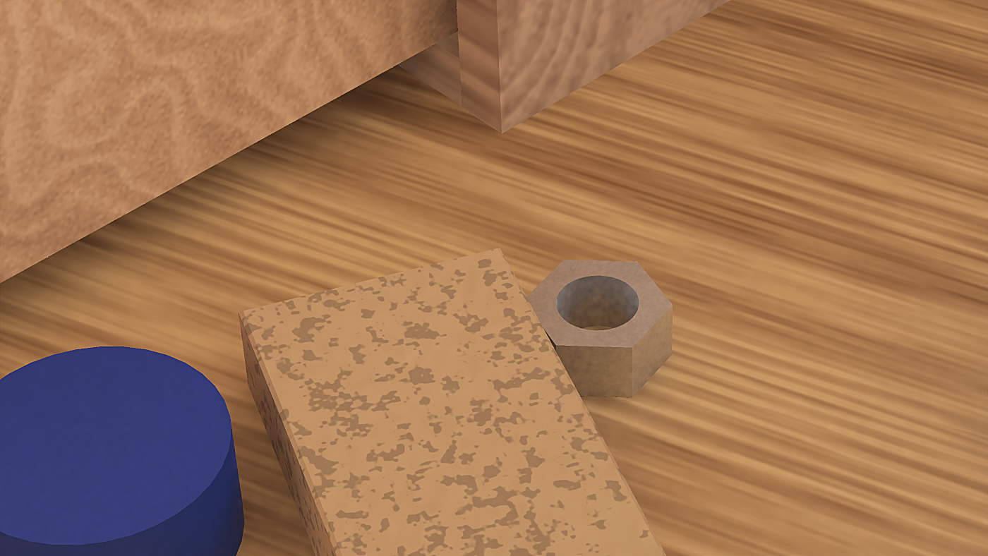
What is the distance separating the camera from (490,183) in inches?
21.52

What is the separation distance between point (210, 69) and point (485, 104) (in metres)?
0.070

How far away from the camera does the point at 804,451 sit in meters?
0.481

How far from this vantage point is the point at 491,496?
44.6cm

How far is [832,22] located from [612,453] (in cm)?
15.2

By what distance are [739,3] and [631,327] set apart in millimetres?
134

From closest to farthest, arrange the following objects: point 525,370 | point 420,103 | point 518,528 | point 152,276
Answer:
point 518,528 < point 525,370 < point 152,276 < point 420,103

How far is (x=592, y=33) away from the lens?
1.855 feet

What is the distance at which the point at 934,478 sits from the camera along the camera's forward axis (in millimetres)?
474

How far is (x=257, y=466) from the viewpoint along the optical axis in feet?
1.585

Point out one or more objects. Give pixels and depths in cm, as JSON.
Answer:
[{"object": "nut", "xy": [612, 307], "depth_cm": 50.6}]

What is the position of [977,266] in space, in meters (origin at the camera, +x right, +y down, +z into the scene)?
(0.100, -0.002, 0.520)

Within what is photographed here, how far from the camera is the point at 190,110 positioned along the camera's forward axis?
520 millimetres

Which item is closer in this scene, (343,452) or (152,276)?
(343,452)

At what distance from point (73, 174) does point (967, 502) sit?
18.8 centimetres

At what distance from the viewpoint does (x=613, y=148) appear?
1.820 ft

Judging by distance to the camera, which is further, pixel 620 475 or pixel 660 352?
pixel 660 352

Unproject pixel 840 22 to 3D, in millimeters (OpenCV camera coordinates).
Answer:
(81, -60, 588)
